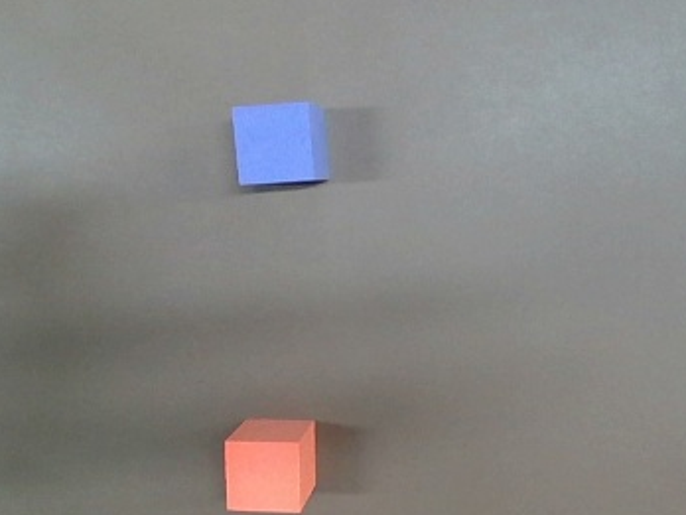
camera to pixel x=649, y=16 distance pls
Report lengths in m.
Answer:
Roughly 0.587 m.
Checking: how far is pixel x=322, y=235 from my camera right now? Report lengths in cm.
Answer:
I'd say 65.8 cm.
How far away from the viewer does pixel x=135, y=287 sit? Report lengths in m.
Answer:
The camera is 0.694 m from pixel x=135, y=287.
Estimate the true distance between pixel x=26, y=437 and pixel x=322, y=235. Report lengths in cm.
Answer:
Just about 33.5 cm.
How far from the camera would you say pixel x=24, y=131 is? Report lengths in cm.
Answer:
About 69.4 cm from the camera.
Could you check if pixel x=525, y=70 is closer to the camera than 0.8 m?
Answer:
Yes.
